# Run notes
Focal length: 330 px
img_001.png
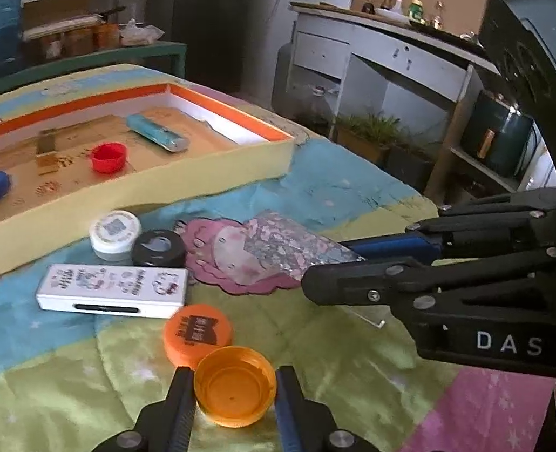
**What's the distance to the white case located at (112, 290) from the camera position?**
The camera is 14.0 cm from the white case located at (112, 290).

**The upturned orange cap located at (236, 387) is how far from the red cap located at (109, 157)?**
22.4 cm

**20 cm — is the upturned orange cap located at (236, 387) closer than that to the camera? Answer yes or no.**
Yes.

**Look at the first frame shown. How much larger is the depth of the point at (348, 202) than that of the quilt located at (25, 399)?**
Roughly 17.4 cm farther from the camera.

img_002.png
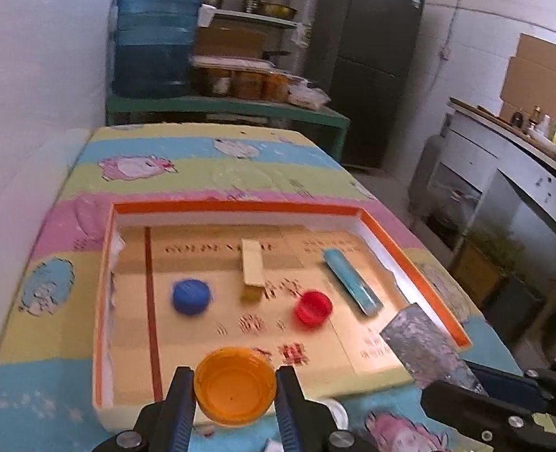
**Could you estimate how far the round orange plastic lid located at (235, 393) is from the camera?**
It's roughly 11.1 cm from the lens.

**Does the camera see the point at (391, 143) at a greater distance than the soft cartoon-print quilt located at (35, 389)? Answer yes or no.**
Yes.

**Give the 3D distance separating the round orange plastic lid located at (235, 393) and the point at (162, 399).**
10.4 cm

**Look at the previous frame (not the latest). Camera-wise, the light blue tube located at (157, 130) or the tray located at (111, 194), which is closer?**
The closer one is the tray.

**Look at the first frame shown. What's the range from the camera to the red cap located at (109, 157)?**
25.1 cm from the camera.

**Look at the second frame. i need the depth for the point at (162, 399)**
Looks like 18.2 cm.

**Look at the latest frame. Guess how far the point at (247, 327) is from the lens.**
I'd estimate 24.9 cm.

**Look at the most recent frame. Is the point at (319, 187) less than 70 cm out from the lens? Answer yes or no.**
Yes.

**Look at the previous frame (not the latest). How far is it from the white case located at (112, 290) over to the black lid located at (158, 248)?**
Roughly 3.5 cm.

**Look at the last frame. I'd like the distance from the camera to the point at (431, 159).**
I'd say 170.4 cm.

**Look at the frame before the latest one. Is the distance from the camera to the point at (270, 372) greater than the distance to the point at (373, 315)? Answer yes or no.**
No.

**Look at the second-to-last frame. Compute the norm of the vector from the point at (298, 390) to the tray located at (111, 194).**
They're about 15.0 cm apart.

